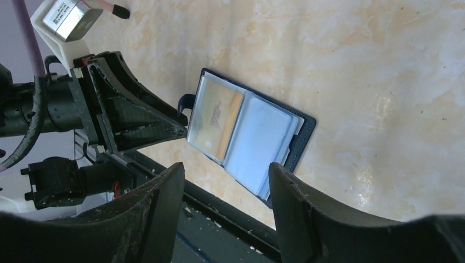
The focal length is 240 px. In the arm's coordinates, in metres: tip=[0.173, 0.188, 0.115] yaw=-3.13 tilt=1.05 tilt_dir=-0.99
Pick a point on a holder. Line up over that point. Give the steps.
Holder: at (247, 134)
Where the gripper would land: (300, 151)
Gap right in the picture ≈ -0.058 m
Gap up in the picture ≈ 0.014 m
Picture right, in the arm's axes = (cos(yaw), sin(yaw)) = (cos(-3.13), sin(-3.13)) = (-1.000, -0.012)
Picture up, in the arm's axes = (-sin(yaw), cos(yaw)) = (0.012, -1.000)
Move = gap right × picture right + gap up × picture up = -0.058 × (-1.000, -0.012) + 0.014 × (0.012, -1.000) = (0.058, -0.013) m
Goal = tip + move = (0.173, 0.188) + (0.058, -0.013) = (0.231, 0.175) m
Length of the move = √(0.058² + (-0.013)²) = 0.059 m
Lined up already (within 0.02 m)? 0.059 ≥ 0.02, so no
